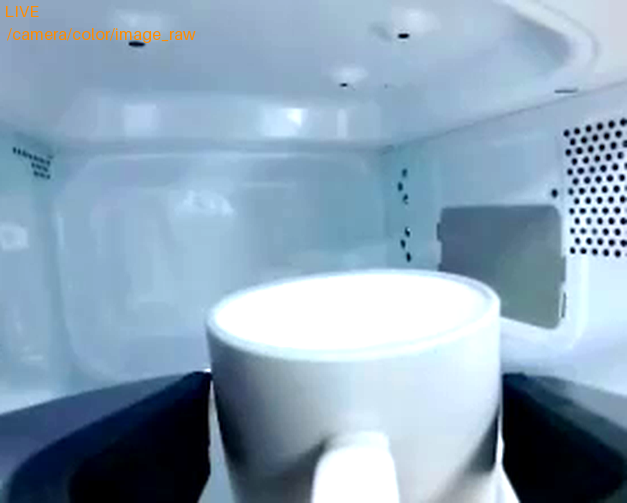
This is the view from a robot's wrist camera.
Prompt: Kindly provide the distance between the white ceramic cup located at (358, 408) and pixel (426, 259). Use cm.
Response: 21.7

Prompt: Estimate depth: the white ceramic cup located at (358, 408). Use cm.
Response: 6.8

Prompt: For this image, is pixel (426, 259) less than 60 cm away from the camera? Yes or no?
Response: yes

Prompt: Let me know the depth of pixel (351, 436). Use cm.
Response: 6.8

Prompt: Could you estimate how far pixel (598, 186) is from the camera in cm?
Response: 12.4

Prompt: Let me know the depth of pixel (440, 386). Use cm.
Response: 6.9

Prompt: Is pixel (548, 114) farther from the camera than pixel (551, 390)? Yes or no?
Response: yes

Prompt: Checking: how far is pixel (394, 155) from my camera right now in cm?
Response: 28.8

